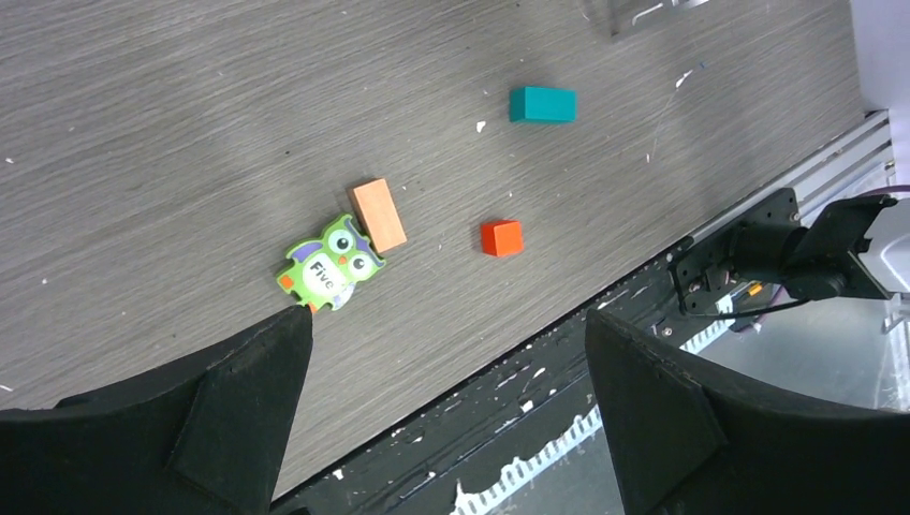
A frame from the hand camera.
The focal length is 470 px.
Q1. When the orange block located at (379, 215) is moved to the teal block located at (542, 104), does it go right or left in the photo?
A1. right

Q2. Does the orange block located at (379, 215) measure over 70 millimetres across? True or false?
A2. False.

Q3. Does the orange block located at (379, 215) need to move down or up in the image so that it reaches the teal block located at (542, 104)?
A3. up

Q4. What 3D move in camera directions (left/right, up/down, forward/back) takes the teal block located at (542, 104) to the position of the red block located at (500, 237)? Give it in millimeters.
A4. left by 34, down by 108, forward by 1

